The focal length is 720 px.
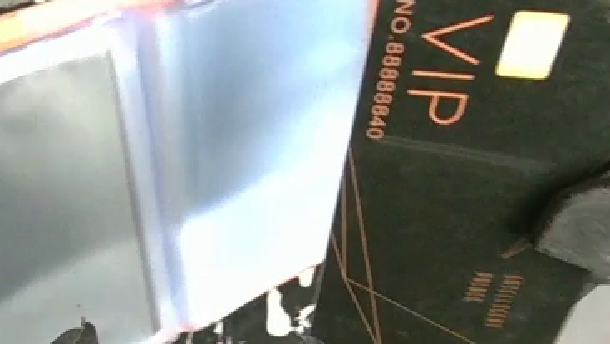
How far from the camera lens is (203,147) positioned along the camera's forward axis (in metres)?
0.17

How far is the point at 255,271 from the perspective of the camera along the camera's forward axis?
0.21 m

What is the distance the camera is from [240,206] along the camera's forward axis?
0.19 metres

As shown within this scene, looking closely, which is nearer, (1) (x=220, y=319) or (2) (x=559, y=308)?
(2) (x=559, y=308)

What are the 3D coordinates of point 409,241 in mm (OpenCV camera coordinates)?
(20, 14, 143)

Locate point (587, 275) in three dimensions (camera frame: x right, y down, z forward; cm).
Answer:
(5.5, 2.1, 14.9)

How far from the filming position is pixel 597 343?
511 millimetres

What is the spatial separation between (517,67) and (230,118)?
2.93 inches

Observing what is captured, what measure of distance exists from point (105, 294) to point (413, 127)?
0.09 m

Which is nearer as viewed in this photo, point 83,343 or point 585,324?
point 83,343

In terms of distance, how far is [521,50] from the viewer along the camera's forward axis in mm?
125

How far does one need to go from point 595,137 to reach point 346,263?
0.05 metres

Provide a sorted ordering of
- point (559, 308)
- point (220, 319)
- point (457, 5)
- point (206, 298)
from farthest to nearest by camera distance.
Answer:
point (220, 319)
point (206, 298)
point (559, 308)
point (457, 5)

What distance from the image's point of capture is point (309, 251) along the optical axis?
0.754 feet

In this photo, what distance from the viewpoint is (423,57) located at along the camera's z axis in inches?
4.89

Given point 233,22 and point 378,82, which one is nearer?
point 378,82

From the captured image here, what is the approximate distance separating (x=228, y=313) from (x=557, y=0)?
12.9 centimetres

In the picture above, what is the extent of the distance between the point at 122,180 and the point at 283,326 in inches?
4.27

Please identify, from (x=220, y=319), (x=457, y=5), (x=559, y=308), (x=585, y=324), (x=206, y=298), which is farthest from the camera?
(x=585, y=324)

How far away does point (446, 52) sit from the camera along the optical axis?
0.12 metres

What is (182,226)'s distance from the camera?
0.595 feet

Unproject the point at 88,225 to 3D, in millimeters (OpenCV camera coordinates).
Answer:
(-50, 12, 160)
